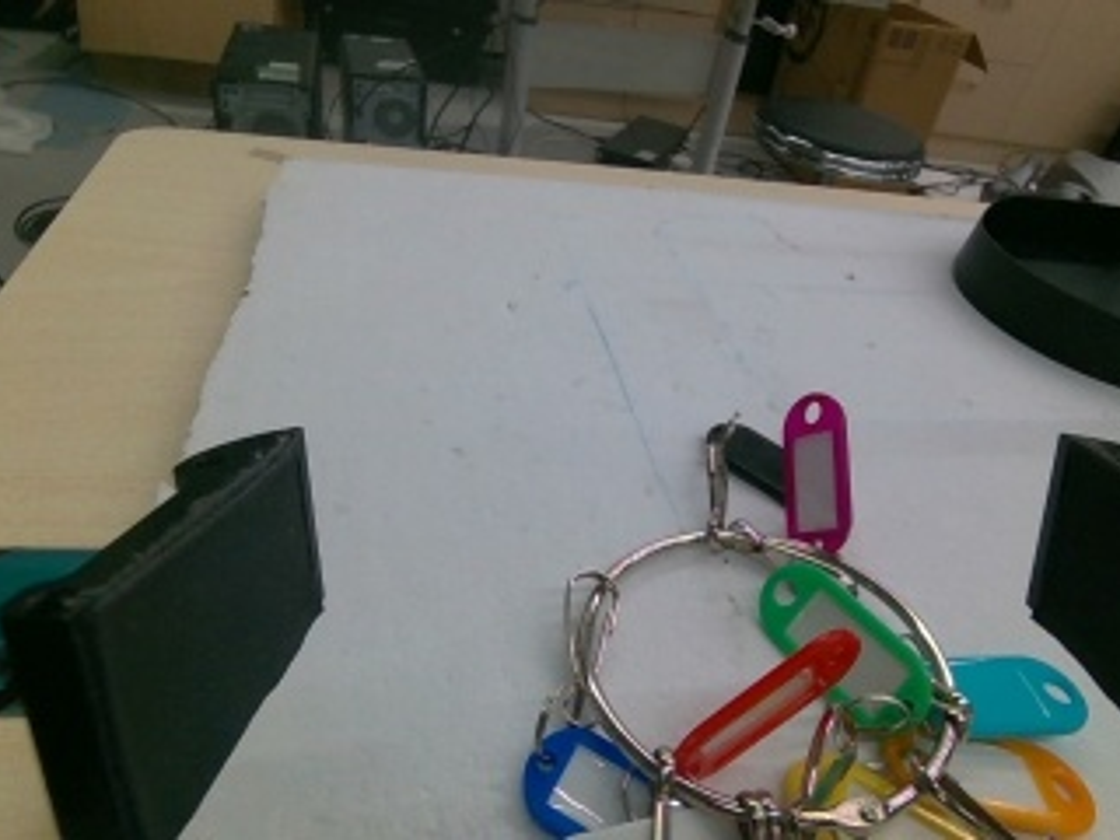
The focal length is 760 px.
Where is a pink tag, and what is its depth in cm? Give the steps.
Location: (817, 463)
Edge pixels: (785, 472), (848, 472)
Size in the image = 848 − 785 = 63 px
Actual size ≈ 1.9 cm
Distance from the camera = focal length × actual size ÷ size in the image = 760 × 1.9 ÷ 63 = 22.9 cm
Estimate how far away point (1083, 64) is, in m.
2.778
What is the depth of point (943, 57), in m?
2.187
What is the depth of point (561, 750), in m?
0.157
